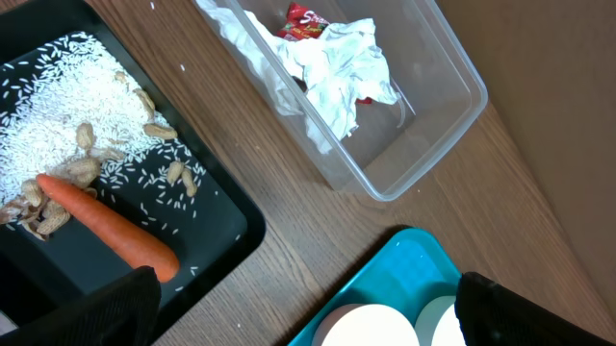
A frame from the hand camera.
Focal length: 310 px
What's the depth of the black tray at [213, 231] in this frame?
(A) 54cm
(B) 93cm
(C) 18cm
(D) 31cm
D
Is the carrot at [106, 235] nearer the camera than point [199, 208], or is it the reverse?
(A) point [199, 208]
(B) the carrot at [106, 235]
B
What distance separates point [267, 294] from the camera?
(A) 9cm
(B) 17cm
(C) 33cm
C
In terms of distance to the camera, which is greater: point [339, 235] or point [529, 129]?
(A) point [339, 235]
(B) point [529, 129]
B
Please report the distance between the lens and point [450, 240].
(A) 42cm
(B) 61cm
A
